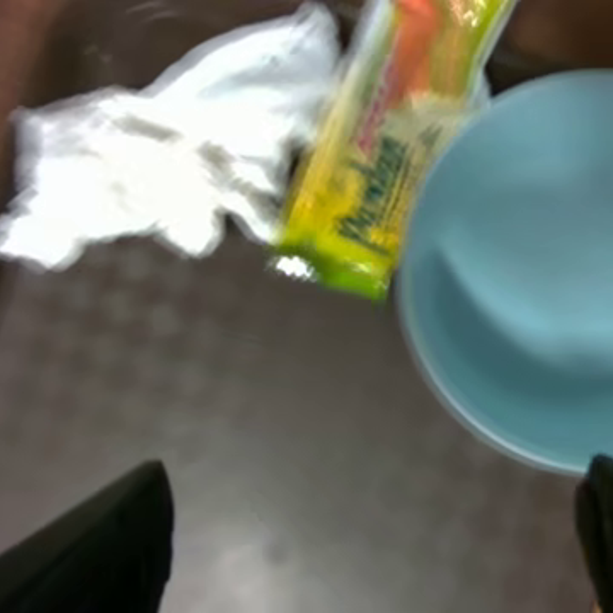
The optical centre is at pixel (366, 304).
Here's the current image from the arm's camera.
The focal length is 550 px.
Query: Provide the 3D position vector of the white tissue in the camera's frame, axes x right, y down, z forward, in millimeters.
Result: (-76, -51, 196)
